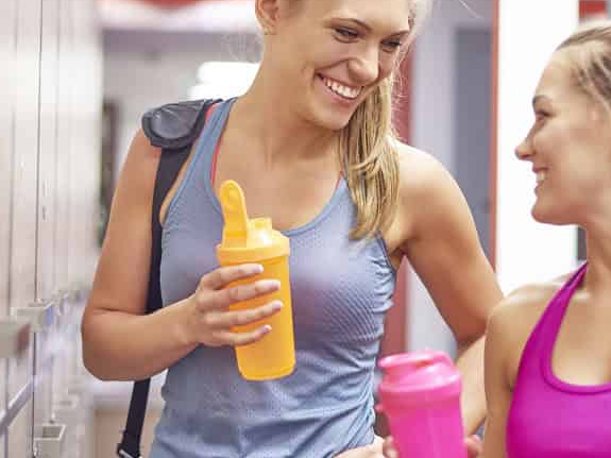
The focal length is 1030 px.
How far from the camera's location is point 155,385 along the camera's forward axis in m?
5.66

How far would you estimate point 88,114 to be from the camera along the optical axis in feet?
11.6

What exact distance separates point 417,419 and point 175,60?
829 centimetres

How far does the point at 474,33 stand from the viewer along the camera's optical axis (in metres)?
5.15

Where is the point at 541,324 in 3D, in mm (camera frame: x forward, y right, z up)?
(1355, 311, -126)

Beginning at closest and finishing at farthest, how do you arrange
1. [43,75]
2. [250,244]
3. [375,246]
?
[250,244] → [375,246] → [43,75]

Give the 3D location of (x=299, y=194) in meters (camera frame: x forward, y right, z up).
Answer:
(1.42, -0.01, 0.05)

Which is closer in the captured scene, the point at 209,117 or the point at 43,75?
the point at 209,117

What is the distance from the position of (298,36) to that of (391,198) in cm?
25

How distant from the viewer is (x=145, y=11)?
25.8 ft

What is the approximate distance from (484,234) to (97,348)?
13.4 feet

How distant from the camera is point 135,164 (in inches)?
57.4

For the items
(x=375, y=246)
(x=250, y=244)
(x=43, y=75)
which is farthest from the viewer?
(x=43, y=75)

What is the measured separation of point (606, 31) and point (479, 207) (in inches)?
157

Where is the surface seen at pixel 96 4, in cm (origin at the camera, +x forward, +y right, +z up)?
(410, -83, 89)

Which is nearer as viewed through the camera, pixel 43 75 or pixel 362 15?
pixel 362 15

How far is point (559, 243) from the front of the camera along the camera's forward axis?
3.60m

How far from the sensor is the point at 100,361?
4.86 feet

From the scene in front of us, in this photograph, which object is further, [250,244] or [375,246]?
[375,246]

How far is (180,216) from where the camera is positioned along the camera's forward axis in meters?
1.40

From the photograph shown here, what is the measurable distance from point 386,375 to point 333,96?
0.42 m

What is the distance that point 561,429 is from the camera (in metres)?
1.21

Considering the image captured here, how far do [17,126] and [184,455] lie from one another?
0.50 metres
